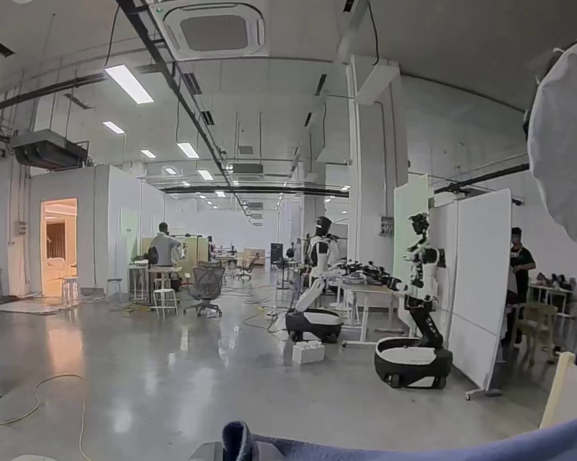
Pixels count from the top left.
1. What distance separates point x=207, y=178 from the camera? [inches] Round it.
302 in.
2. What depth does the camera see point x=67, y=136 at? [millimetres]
5751 mm.
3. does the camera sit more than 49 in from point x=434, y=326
Yes.
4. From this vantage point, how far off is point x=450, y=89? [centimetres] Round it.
668 cm.
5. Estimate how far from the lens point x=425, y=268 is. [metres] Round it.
2.56 m.
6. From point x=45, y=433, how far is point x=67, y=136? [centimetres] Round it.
648 cm.
